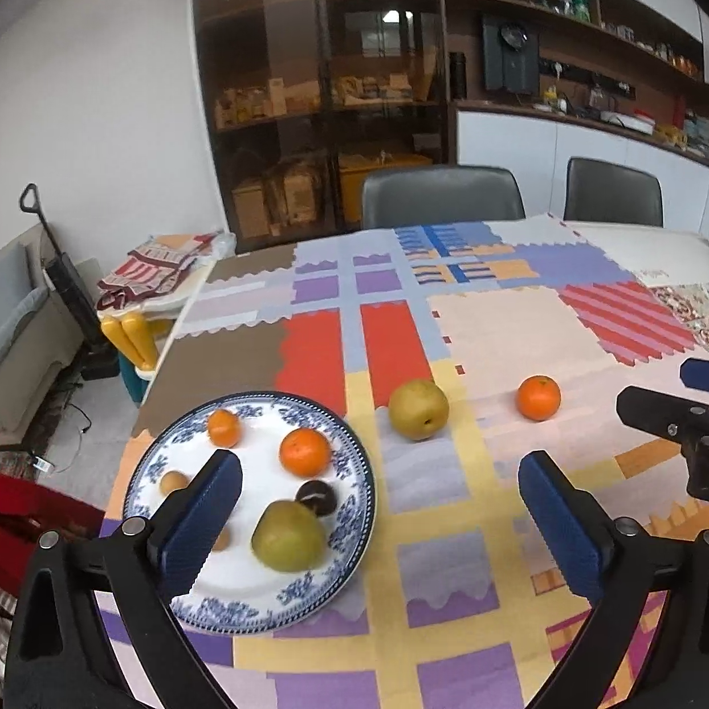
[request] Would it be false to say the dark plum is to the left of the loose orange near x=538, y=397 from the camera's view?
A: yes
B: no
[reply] B: no
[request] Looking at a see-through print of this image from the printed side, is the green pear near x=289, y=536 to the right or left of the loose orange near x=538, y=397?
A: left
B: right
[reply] A: left
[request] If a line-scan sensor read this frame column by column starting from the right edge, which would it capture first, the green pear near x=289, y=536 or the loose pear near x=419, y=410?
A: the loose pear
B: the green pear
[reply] A: the loose pear
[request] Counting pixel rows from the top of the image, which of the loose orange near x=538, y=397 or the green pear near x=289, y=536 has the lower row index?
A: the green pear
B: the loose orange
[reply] B: the loose orange
